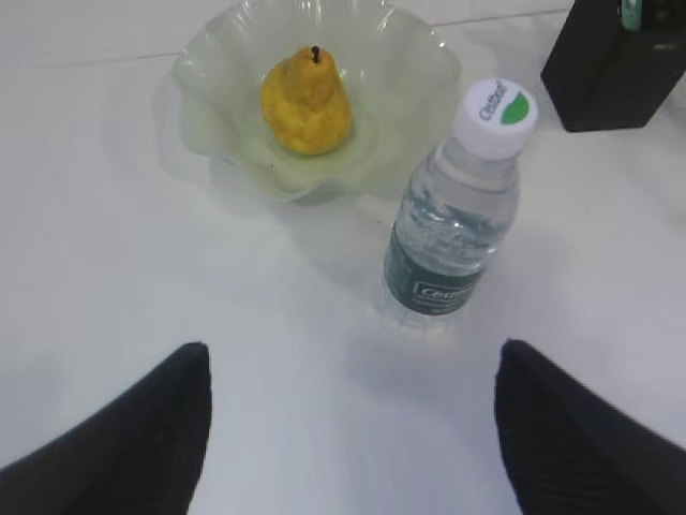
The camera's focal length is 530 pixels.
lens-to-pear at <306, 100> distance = 374 mm
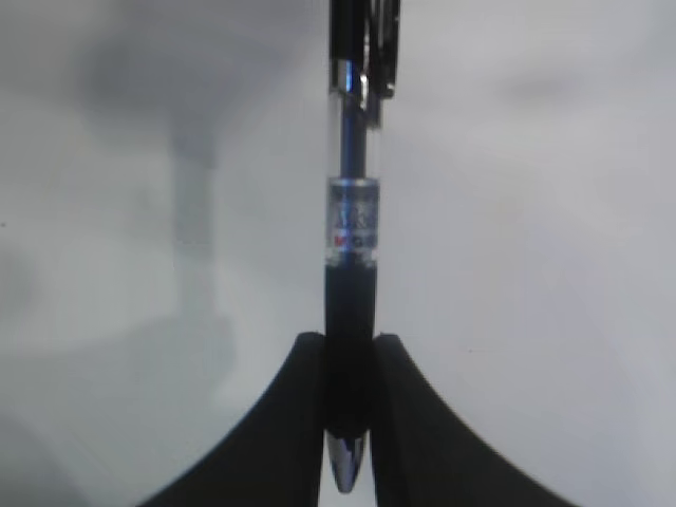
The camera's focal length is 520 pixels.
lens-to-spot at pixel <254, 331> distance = 204 mm
